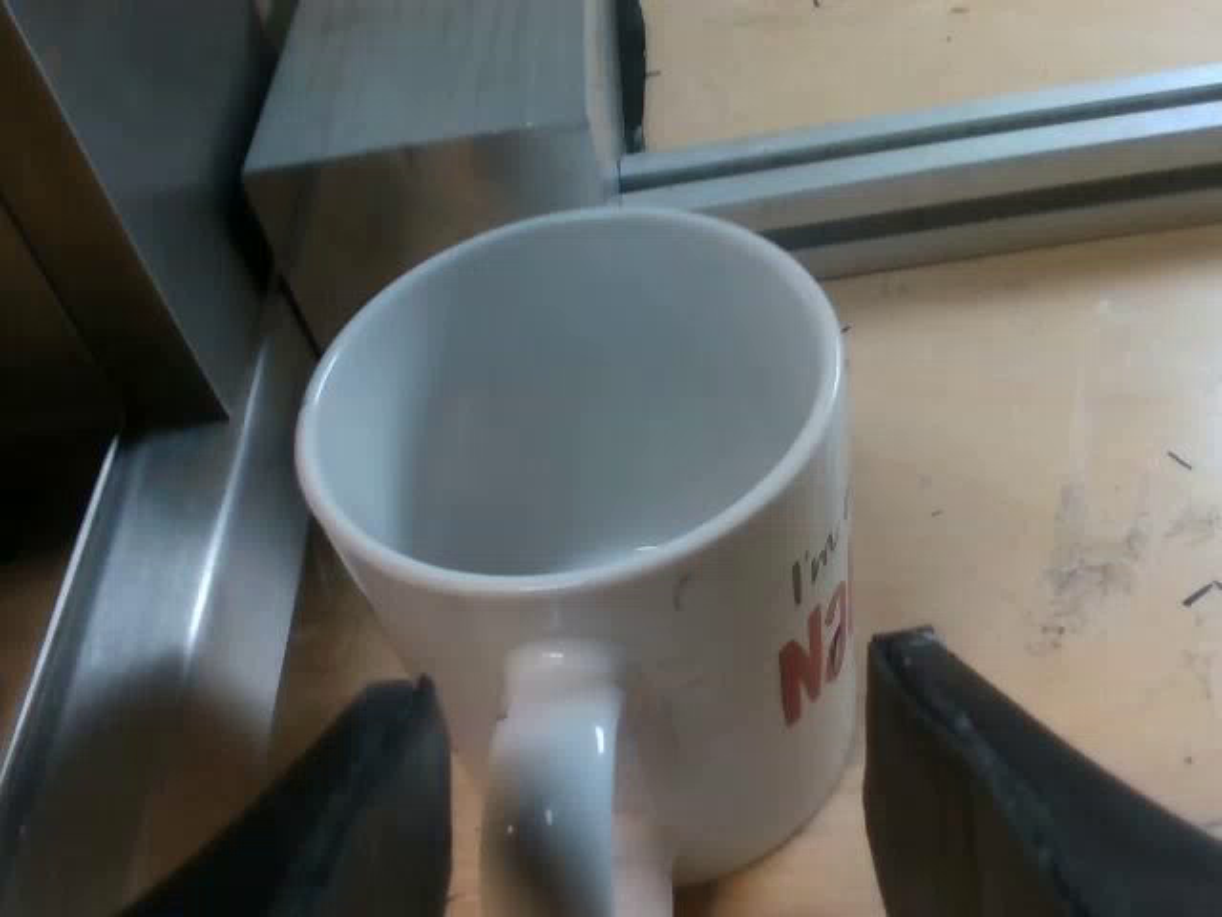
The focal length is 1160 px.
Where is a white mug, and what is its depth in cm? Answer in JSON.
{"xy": [575, 434], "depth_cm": 22.7}
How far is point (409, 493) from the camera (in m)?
0.200
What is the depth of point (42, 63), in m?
0.196
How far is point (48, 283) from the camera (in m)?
0.220
